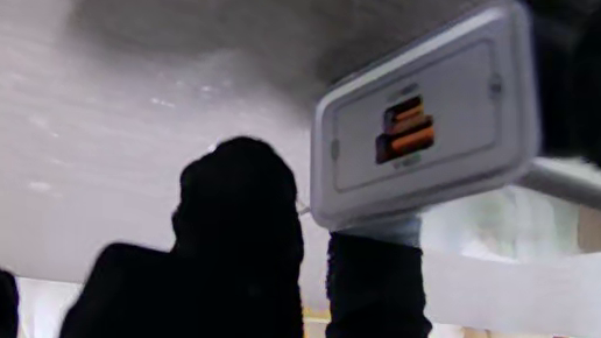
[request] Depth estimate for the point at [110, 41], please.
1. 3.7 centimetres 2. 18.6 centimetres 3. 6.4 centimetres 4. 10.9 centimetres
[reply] 4
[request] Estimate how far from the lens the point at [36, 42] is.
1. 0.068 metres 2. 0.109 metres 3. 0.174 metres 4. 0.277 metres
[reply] 2
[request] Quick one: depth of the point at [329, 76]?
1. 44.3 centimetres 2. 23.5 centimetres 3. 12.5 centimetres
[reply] 3
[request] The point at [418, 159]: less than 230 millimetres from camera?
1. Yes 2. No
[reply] 1
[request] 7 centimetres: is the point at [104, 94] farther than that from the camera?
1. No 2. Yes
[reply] 2
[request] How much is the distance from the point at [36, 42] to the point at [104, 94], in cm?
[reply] 2.3 centimetres.
